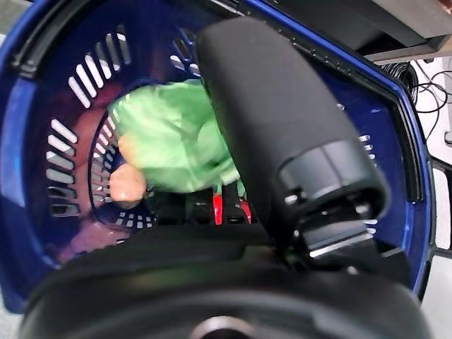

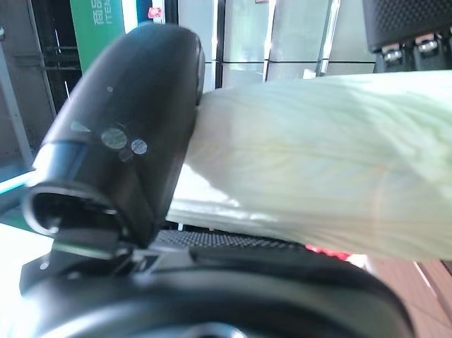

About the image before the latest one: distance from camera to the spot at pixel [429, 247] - 262 mm
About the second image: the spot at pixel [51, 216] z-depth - 58 mm
